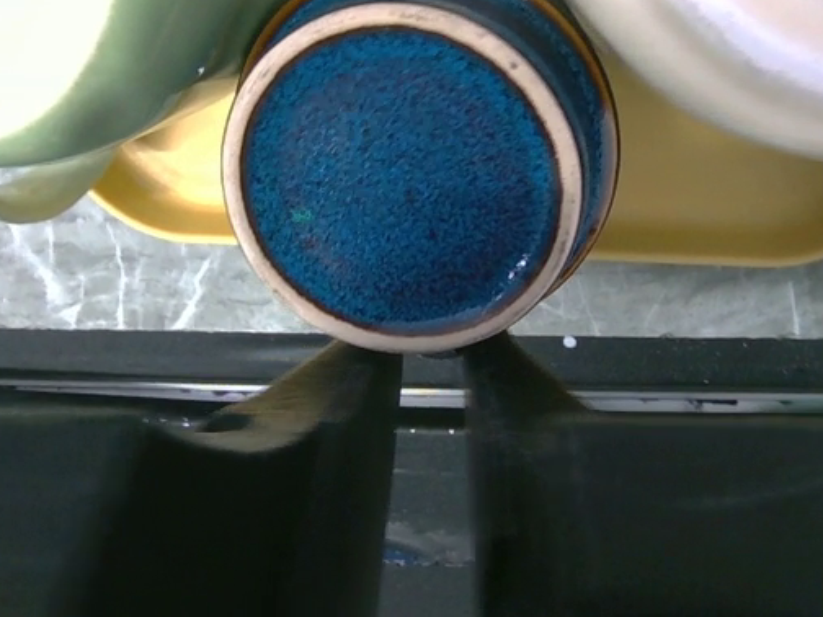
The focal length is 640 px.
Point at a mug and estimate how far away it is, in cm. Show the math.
Pixel: (418, 149)
Opposite edges: (286, 3), (546, 295)
Size in the image = sqrt((546 - 286)^2 + (295 - 3)^2) = 391 px
True size ≈ 5.7 cm
Depth = focal length * true size / size in the image = 640 * 5.7 / 391 = 9.3 cm
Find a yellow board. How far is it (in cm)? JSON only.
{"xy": [706, 196], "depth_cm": 16.5}
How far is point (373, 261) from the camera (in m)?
0.092
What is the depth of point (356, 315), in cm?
9.4
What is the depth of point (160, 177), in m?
0.186
